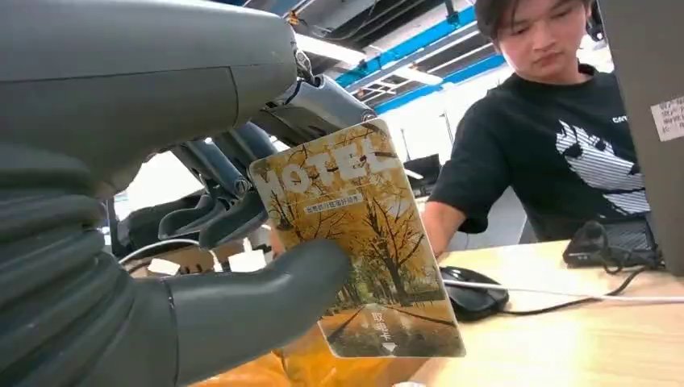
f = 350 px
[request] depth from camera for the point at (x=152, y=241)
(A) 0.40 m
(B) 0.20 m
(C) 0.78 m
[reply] C
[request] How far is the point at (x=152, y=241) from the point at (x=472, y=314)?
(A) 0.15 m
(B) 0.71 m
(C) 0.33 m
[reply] B
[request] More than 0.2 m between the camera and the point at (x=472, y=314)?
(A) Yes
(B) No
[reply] A
